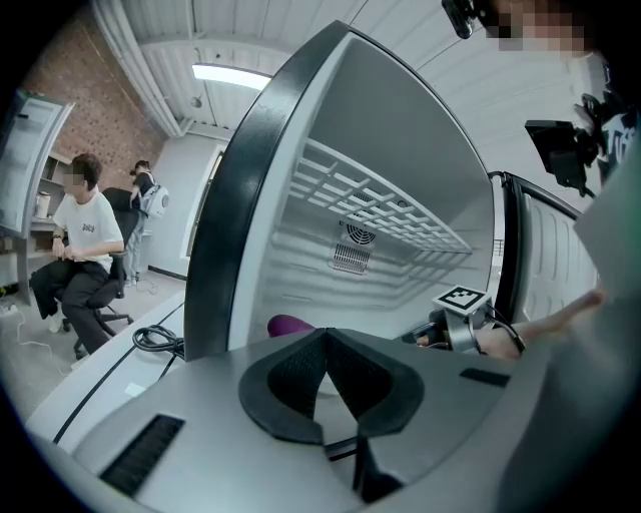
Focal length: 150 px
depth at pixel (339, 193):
0.180 m
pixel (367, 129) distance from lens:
0.201 m
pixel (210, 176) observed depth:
2.382 m
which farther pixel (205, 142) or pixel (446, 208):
pixel (205, 142)
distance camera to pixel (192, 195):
2.234 m
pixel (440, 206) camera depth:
0.317 m
